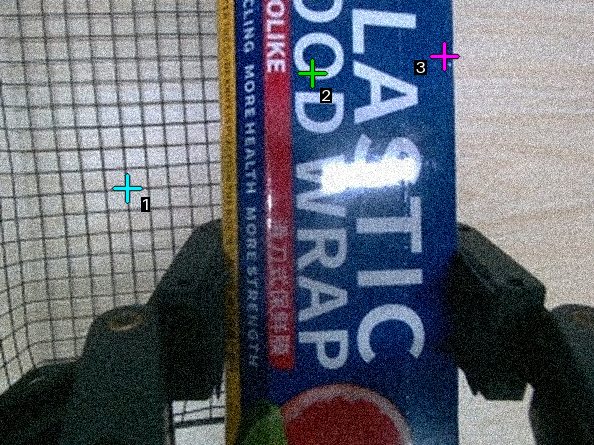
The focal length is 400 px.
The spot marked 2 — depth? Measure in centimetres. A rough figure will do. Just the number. 8
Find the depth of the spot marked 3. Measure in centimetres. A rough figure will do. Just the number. 9
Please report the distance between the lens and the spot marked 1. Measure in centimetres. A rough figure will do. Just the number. 25
